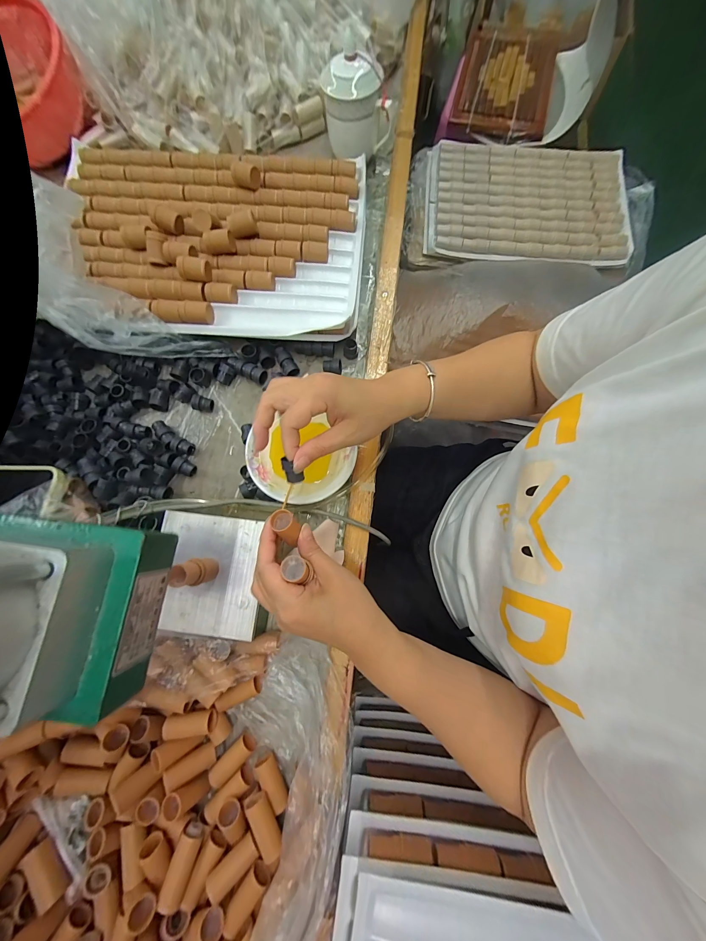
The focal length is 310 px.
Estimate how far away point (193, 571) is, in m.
0.290
